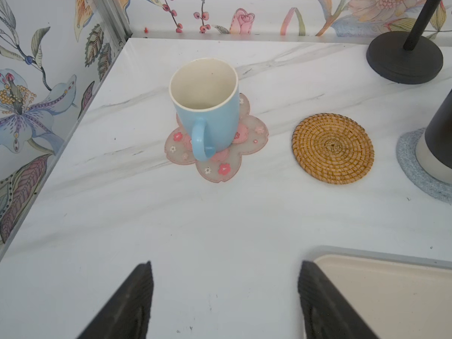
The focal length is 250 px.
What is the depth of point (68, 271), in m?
0.298
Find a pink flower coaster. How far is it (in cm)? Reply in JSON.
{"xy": [219, 170], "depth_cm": 35.0}
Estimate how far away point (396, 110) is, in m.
0.378
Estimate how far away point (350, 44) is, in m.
0.467
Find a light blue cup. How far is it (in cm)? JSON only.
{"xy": [204, 84], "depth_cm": 33.8}
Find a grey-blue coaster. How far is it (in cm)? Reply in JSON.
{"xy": [448, 193], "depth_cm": 30.1}
